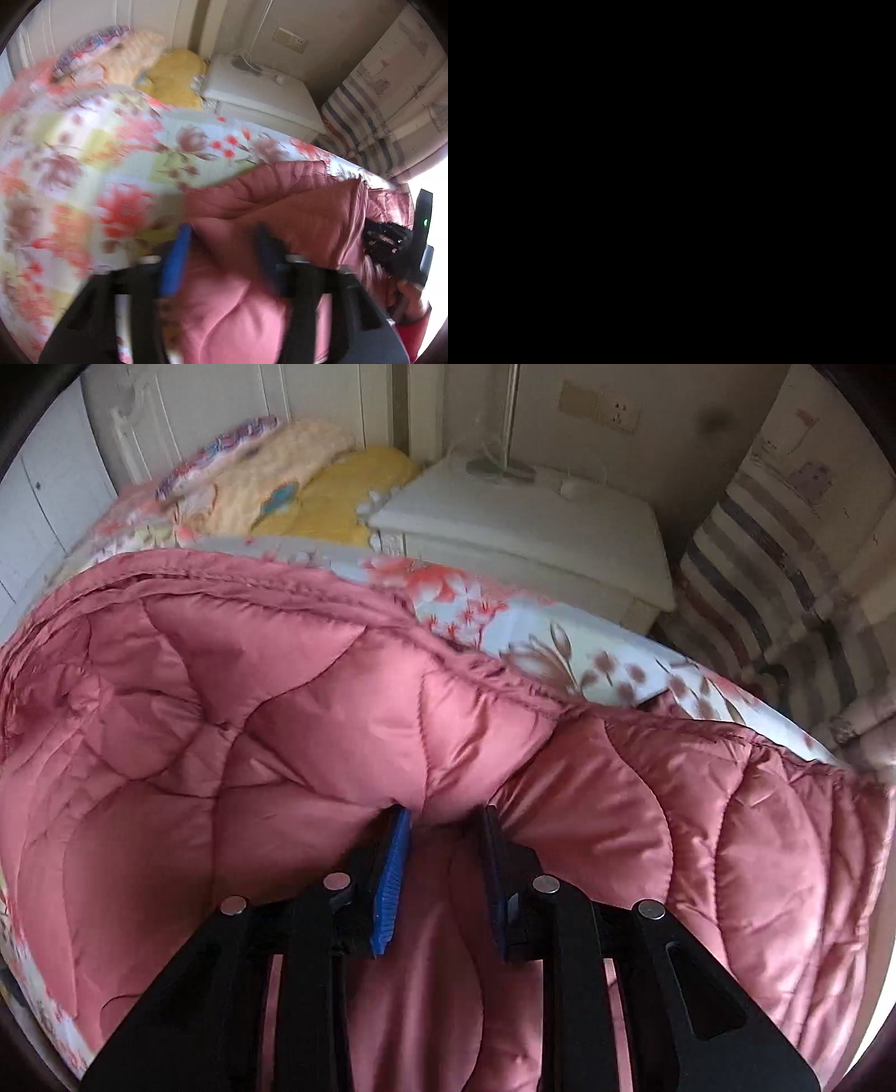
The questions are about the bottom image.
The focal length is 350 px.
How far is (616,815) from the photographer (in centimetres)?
10.7

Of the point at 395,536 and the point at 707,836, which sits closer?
the point at 707,836

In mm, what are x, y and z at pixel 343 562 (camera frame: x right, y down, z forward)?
(-81, -133, 234)

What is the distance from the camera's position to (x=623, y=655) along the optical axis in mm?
205

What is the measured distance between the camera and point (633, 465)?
0.534 m

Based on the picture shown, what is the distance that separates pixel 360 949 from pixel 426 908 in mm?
44

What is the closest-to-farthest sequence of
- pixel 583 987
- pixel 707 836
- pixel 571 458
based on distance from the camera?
pixel 583 987 < pixel 707 836 < pixel 571 458

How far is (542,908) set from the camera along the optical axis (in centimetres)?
7.0

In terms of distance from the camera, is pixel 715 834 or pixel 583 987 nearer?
pixel 583 987

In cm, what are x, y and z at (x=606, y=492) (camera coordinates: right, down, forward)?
(37.9, -58.3, 61.4)

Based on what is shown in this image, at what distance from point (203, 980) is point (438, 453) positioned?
3.186 feet

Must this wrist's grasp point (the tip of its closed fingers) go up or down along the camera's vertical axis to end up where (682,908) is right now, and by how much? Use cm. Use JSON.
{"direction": "down", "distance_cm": 2.3}

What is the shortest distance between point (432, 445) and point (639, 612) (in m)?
0.637

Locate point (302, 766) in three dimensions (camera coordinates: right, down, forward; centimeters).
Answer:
(-5.1, 1.1, 11.3)

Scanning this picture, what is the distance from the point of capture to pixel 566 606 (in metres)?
0.220

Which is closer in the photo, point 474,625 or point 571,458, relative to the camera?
point 474,625

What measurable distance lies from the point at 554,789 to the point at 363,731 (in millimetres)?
70

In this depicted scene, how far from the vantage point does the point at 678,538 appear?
0.637m

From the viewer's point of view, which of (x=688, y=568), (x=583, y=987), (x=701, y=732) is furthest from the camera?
(x=688, y=568)

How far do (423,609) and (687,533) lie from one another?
86.0cm

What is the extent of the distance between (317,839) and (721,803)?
0.154 m

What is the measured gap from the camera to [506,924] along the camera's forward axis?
6.8 centimetres

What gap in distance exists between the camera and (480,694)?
13.6 centimetres

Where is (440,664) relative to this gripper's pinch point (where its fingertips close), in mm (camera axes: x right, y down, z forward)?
(-4, -63, 2)

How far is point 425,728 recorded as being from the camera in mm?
123

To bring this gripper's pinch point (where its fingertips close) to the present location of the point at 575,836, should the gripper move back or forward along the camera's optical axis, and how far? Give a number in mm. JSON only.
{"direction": "back", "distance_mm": 24}

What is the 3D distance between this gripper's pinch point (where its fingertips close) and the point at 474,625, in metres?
0.131
